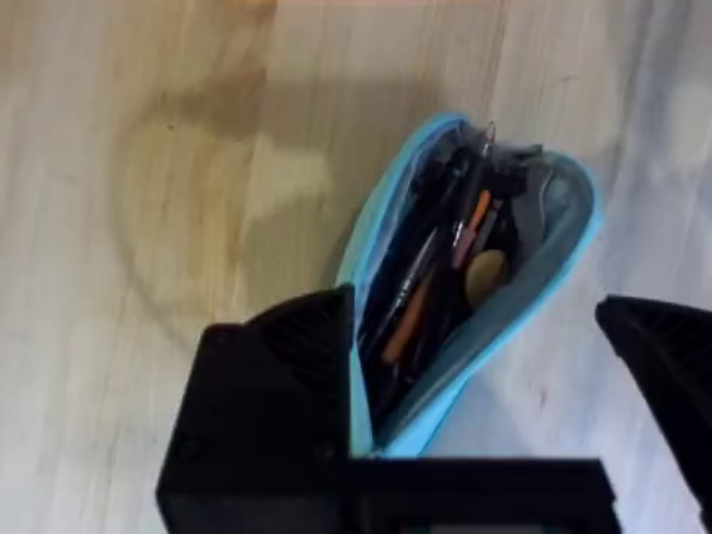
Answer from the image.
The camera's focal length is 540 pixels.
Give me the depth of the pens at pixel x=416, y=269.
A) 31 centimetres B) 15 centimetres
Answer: A)
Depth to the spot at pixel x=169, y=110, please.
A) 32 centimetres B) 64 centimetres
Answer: A)
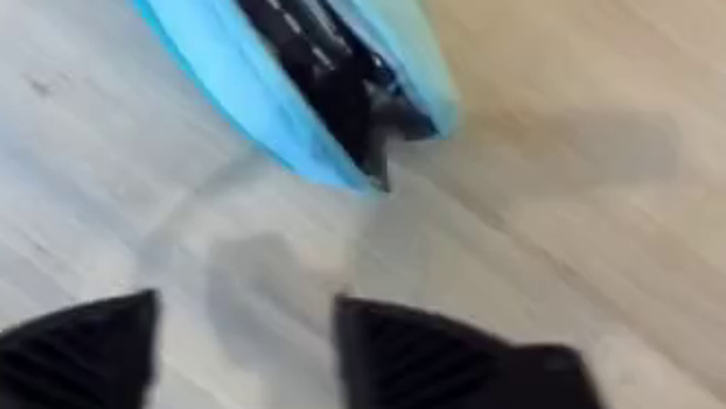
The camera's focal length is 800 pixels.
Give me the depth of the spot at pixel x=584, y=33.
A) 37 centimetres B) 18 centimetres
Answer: A)
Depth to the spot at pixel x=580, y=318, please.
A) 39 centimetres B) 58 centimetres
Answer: A)
